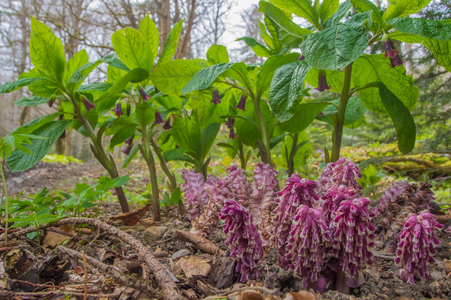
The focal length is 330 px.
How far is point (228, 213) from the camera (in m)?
0.30
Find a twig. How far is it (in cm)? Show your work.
Location: (113, 273)
Opposite edges: (58, 246), (160, 297)
Apparent size = sqrt((160 - 58)^2 + (297 - 246)^2) = 114 px
Physical size: about 9.7 cm
Distance = focal length * physical size / apparent size = 330 * 9.7 / 114 = 28.1 cm
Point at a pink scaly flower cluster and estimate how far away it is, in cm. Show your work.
Location: (289, 211)
Opposite edges: (277, 264), (301, 177)
Apparent size = sqrt((301 - 277)^2 + (264 - 177)^2) = 90 px
Physical size: about 8.3 cm
Distance = focal length * physical size / apparent size = 330 * 8.3 / 90 = 30.4 cm
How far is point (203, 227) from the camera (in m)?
0.42
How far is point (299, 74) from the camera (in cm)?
41.7
